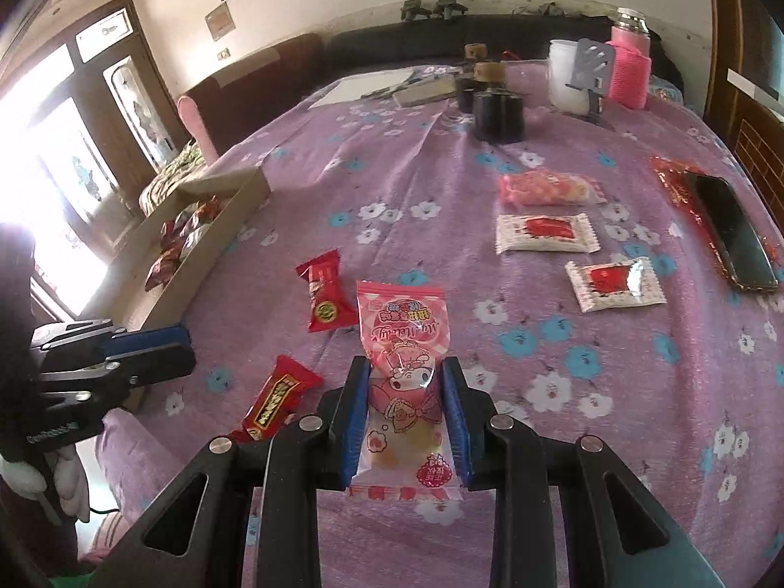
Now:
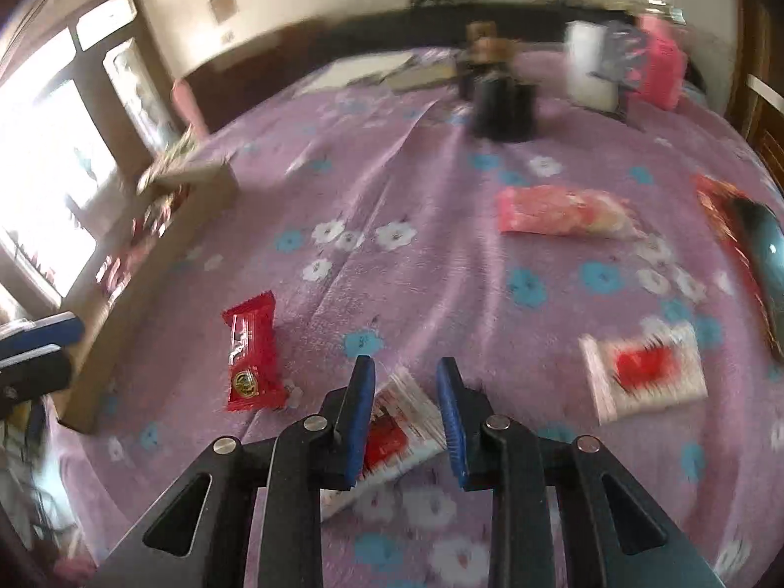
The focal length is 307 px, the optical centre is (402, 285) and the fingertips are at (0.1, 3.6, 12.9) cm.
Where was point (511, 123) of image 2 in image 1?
[504, 130]
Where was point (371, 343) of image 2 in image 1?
[419, 277]
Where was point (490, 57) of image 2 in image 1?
[484, 78]
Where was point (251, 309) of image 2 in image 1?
[322, 261]
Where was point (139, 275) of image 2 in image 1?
[194, 256]
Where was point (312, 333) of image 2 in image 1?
[373, 276]
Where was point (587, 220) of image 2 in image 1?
[563, 193]
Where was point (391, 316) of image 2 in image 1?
[431, 261]
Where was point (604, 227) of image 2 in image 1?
[575, 197]
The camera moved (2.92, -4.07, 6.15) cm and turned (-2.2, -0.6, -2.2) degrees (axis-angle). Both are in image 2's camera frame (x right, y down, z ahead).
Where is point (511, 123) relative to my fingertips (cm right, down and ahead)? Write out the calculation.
In image 1: (504, 130)
Lens distortion: too large to triangulate
Estimated depth: about 21.5 cm
Right of the camera: about 9.0 cm
Down from the camera: about -13.3 cm
From the fingertips = (right, down, depth) - fingertips = (9.0, -13.3, 21.5) - (0.1, 3.6, 12.9) = (8.9, -16.9, 8.6) cm
If I closed now, would that point be between the fingertips? no
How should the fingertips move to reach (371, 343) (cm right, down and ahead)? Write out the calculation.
In image 1: (419, 277)
Lens distortion: small
Without the rotation = (419, 277) rotated by (2.2, 0.6, 2.2) degrees = (423, 266)
Parallax in y = 266 - 343 = -77 px
Pixels from centre = 266 - 285 = -19 px
Depth = (focal length * move down - pixels from centre * move ahead) / parallax = (307 * (-4.07) - (-19) * 6.15) / (-77) = (-1249.49 - (-116.85)) / (-77) = -1132.64 / (-77) = 14.7 cm
Right of the camera = (x - centre x) * depth / focal length = (371 - 402) * 14.7 / 307 = -1.5 cm
Down from the camera = (y - centre y) * depth / focal length = (343 - 285) * 14.7 / 307 = 2.8 cm
From the fingertips = (right, down, depth) - fingertips = (-1.5, 2.8, 14.7) - (0.1, 3.6, 12.9) = (-1.6, -0.8, 1.8) cm
If I closed now, would that point be between the fingertips? no
